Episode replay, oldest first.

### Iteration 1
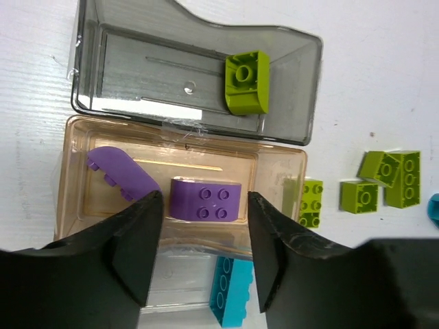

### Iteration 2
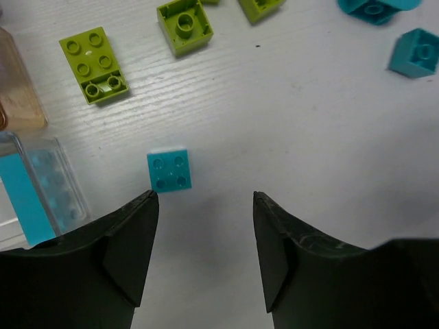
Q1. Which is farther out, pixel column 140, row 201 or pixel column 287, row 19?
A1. Pixel column 287, row 19

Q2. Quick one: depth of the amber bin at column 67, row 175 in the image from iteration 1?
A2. 147 mm

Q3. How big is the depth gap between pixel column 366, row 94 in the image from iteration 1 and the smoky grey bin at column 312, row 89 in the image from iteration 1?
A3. 102 mm

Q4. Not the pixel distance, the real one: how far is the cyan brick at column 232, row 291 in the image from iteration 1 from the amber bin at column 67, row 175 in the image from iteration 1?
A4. 158 mm

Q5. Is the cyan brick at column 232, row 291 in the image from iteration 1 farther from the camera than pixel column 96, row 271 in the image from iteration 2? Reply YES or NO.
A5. YES

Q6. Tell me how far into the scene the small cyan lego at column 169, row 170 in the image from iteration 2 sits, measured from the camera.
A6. 211 mm

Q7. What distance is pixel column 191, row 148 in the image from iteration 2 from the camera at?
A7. 231 mm

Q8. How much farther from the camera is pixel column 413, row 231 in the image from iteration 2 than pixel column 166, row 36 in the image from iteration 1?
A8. 70 mm

